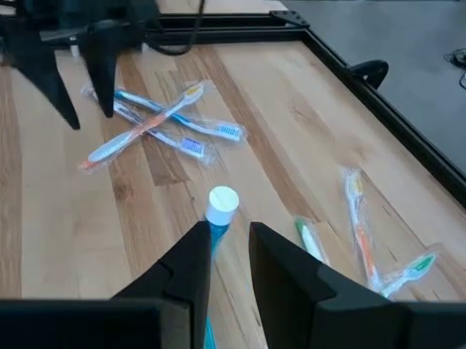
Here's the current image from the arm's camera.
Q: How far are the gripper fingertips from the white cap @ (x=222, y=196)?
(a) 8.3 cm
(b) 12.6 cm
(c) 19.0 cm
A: b
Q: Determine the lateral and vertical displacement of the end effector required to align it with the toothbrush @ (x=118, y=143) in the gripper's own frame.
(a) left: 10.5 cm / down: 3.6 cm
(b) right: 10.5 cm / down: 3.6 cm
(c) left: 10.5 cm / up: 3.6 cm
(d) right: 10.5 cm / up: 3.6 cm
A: a
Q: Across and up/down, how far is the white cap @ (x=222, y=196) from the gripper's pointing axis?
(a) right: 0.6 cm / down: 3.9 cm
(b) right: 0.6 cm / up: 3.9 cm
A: a
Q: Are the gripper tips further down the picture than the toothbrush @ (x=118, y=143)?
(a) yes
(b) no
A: a
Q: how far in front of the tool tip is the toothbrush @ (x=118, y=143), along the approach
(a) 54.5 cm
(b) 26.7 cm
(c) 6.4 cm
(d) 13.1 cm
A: b
